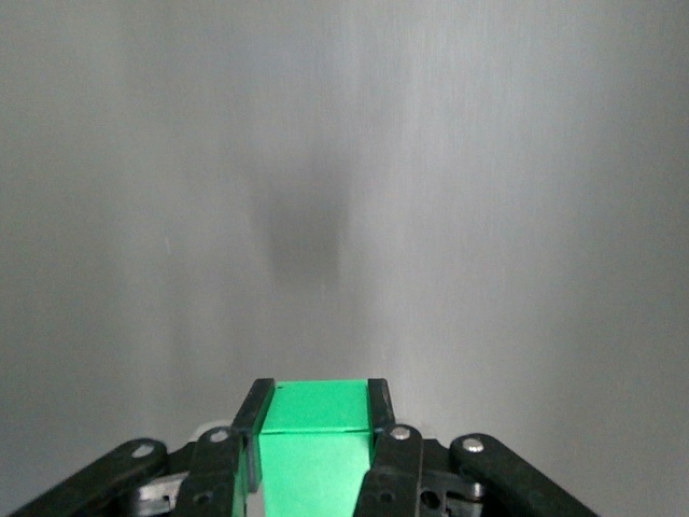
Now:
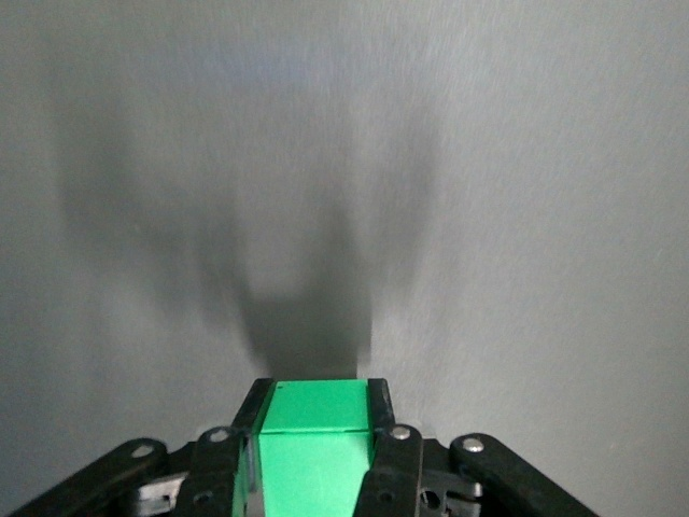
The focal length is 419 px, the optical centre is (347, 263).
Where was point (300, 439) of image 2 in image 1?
moved
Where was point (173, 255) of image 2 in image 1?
out of view
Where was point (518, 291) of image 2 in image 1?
out of view
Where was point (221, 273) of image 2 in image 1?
out of view
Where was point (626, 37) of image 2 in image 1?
hidden
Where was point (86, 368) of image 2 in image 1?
out of view
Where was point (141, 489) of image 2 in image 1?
on the gripper
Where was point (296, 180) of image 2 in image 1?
out of view
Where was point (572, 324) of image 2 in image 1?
out of view
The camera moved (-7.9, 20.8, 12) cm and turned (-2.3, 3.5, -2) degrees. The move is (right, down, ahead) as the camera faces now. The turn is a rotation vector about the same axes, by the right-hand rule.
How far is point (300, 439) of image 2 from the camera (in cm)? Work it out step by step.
In image 1: it moved, so can't triangulate
Depth by eye ≈ 12.2 cm
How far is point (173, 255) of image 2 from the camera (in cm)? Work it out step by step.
In image 1: out of view, so can't triangulate
Depth by eye ≈ 16.5 cm
